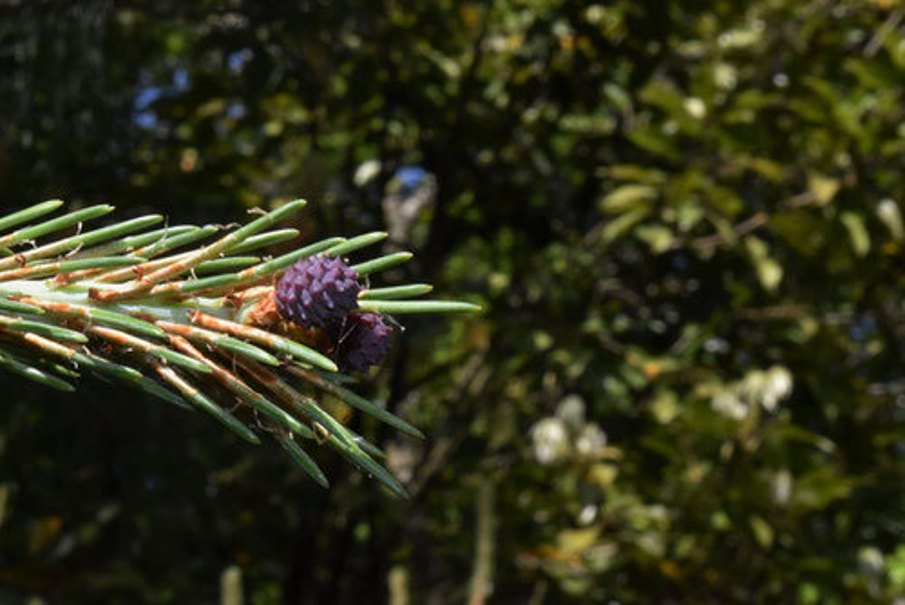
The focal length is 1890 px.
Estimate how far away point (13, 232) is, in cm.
28.3
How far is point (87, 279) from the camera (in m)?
0.275
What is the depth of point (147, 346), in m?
0.258
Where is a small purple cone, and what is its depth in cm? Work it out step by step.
Pixel: (317, 292)
Opposite edges: (277, 303), (357, 281)
Apparent span = sqrt((357 - 277)**2 + (303 - 281)**2) = 83 px
Real span ~ 1.1 cm
Distance from the camera = focal length * real span / apparent span = 1890 * 1.1 / 83 = 25.0 cm
